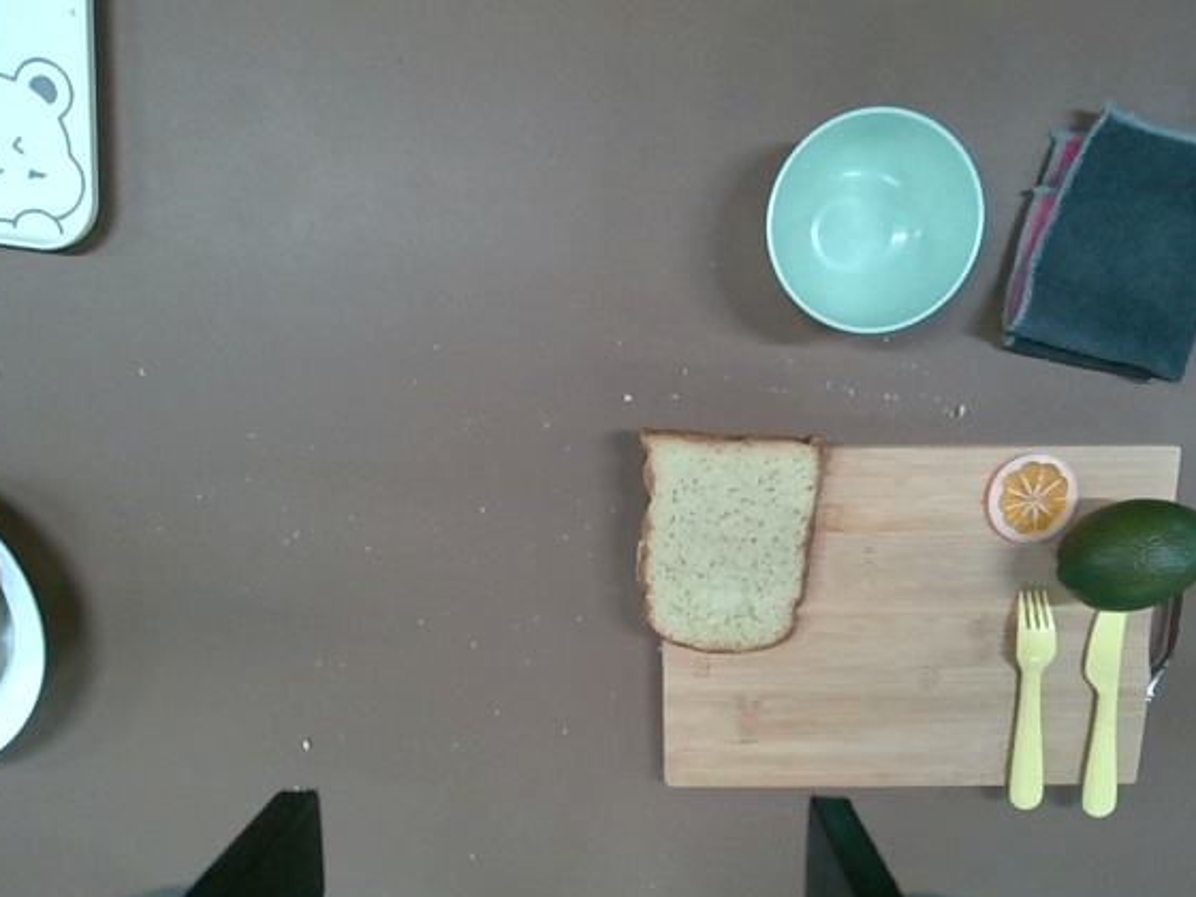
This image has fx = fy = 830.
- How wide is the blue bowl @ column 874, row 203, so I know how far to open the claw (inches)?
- 4.7 inches or so.
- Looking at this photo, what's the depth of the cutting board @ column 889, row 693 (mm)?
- 560 millimeters from the camera.
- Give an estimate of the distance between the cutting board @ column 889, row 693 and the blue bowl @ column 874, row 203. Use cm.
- About 31.6 centimeters.
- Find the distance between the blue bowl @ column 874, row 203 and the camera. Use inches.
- Maybe 19.3 inches.
